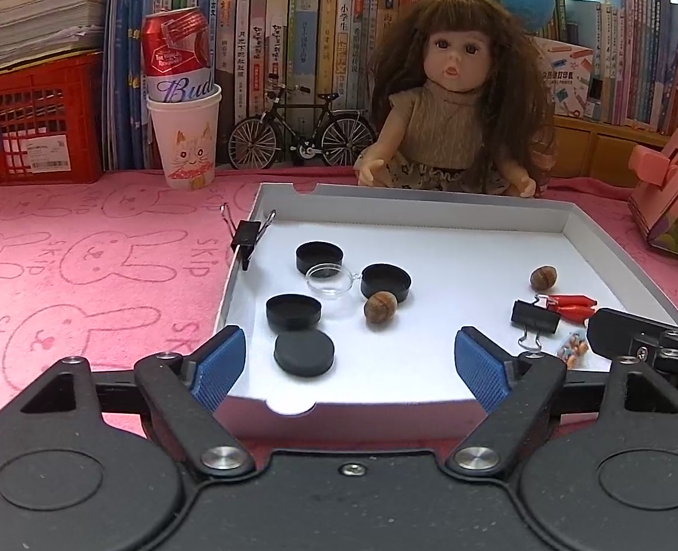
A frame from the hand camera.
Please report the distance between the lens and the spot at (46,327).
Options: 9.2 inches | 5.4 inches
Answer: 9.2 inches
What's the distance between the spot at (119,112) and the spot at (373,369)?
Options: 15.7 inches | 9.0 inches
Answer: 15.7 inches
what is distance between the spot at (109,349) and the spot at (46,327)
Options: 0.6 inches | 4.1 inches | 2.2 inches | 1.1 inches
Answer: 2.2 inches
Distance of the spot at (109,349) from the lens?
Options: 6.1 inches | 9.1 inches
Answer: 9.1 inches
